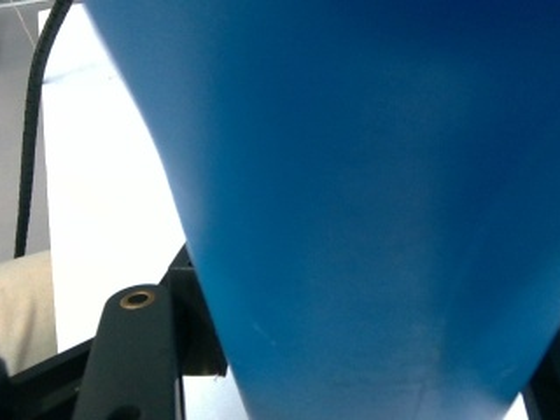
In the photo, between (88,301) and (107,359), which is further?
(88,301)

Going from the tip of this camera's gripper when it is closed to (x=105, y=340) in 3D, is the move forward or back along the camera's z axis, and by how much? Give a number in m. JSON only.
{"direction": "back", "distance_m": 0.044}

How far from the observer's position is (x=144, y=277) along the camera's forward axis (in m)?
0.199

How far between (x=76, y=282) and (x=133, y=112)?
17.3cm

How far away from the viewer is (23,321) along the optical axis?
34.5 centimetres

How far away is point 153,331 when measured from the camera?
7.0 centimetres

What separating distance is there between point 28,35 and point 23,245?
6.600ft

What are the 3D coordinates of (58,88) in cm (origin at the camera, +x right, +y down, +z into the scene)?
(-20.9, -11.5, 36.9)

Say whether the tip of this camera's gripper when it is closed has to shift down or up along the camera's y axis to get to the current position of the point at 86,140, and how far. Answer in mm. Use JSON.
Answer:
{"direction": "up", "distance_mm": 62}

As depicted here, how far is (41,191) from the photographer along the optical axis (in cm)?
123.5

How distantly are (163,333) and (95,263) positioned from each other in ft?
0.522

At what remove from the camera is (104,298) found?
191mm

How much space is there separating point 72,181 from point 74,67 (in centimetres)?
20.2

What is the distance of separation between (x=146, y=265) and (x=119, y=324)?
13.9cm

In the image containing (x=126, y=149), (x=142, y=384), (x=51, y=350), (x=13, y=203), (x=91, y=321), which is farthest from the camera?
(x=13, y=203)

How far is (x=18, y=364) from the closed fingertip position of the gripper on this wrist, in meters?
0.348

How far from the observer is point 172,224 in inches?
8.88

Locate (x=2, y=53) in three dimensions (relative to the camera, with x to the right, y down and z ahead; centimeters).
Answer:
(-139.2, -78.9, 197.6)

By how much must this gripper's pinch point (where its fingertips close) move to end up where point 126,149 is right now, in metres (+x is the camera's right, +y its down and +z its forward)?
(-0.127, -0.053, 0.174)

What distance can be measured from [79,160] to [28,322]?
171 millimetres

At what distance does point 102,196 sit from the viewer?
248 millimetres

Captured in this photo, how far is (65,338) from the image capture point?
0.176 metres

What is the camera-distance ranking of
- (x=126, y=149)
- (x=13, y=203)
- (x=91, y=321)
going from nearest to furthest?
1. (x=91, y=321)
2. (x=126, y=149)
3. (x=13, y=203)

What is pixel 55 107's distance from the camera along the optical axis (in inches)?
13.46

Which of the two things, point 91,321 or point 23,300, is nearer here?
point 91,321

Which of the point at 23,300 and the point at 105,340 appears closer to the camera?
the point at 105,340

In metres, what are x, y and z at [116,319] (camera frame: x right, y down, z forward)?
(-0.031, 0.021, 0.073)
